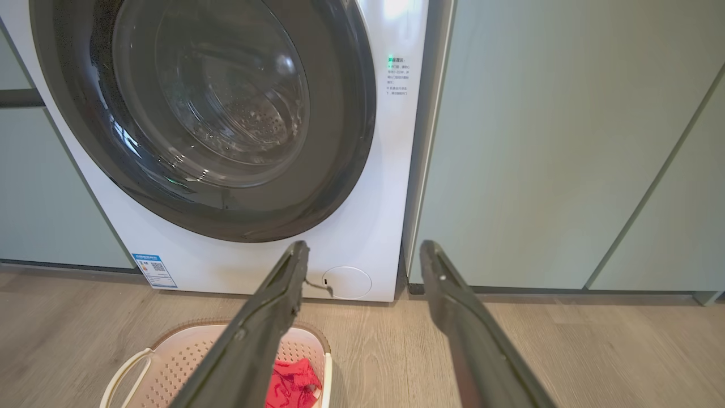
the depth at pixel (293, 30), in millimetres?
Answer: It's about 344 millimetres away.
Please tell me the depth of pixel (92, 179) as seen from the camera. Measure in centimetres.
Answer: Looks like 51.3 centimetres.
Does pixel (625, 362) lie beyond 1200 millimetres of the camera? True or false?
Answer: False
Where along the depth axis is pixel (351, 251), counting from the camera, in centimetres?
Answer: Roughly 57.6 centimetres from the viewpoint.
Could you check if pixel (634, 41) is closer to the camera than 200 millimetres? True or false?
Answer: False
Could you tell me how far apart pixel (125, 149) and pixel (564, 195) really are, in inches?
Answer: 31.0 inches or so.
